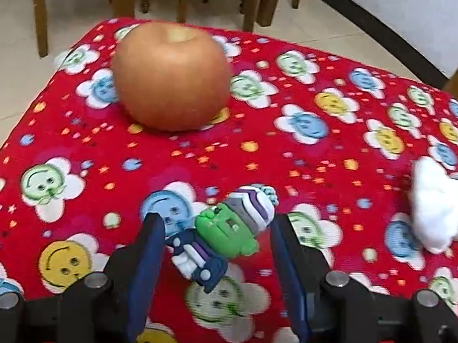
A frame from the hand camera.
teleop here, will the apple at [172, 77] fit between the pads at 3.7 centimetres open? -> no
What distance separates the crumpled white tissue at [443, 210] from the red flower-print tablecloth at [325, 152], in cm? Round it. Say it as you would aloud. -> nine centimetres
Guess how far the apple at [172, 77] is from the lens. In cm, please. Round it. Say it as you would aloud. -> sixteen centimetres
